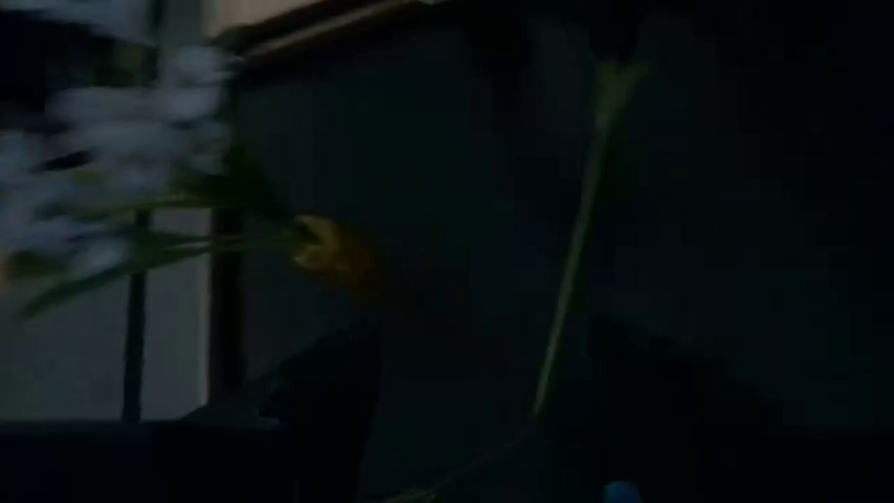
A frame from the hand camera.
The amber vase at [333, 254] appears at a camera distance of 405mm.
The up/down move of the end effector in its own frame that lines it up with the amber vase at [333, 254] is 82mm down.
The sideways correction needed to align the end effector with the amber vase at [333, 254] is 116mm to the left.
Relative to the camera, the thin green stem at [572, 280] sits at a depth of 424mm.
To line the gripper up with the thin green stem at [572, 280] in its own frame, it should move 103mm to the right and 111mm down.
